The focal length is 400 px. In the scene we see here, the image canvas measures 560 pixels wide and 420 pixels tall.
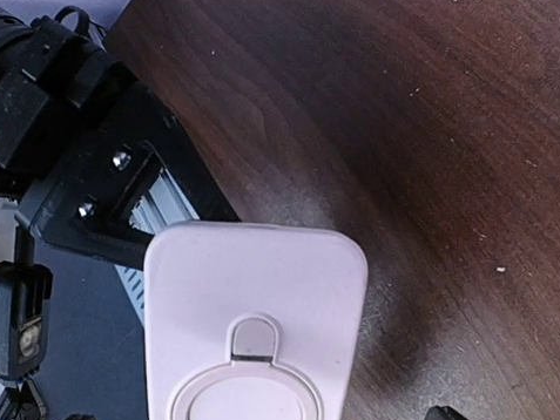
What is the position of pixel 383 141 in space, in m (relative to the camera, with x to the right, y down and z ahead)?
(0.072, -0.048, 0.270)

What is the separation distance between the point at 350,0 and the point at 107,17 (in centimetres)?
39.4

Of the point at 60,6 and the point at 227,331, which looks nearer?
the point at 227,331

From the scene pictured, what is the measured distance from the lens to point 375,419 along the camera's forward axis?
24.8 centimetres

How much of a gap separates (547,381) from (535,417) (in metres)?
0.024

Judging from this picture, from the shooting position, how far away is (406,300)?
0.250 meters

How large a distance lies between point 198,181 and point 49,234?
55 millimetres

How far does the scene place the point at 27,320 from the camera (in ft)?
0.451

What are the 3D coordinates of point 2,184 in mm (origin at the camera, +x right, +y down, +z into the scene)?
(-92, -9, 110)

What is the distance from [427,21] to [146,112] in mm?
231

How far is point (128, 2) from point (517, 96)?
512mm

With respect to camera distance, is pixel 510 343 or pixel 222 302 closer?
pixel 222 302

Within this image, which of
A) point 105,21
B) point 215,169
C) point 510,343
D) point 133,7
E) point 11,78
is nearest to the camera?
point 11,78

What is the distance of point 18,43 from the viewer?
12.5 cm

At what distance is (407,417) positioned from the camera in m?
0.237

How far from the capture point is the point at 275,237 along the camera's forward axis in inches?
4.90

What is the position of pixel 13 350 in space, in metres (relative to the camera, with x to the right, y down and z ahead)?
(-0.108, 0.057, 0.130)

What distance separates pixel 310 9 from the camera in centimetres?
31.2

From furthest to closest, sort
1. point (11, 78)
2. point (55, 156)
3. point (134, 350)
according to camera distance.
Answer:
point (134, 350)
point (55, 156)
point (11, 78)

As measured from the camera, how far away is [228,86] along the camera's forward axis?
348 mm

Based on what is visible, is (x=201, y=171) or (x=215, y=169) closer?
(x=201, y=171)

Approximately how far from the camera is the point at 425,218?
25.0 cm

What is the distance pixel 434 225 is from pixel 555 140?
0.100 m
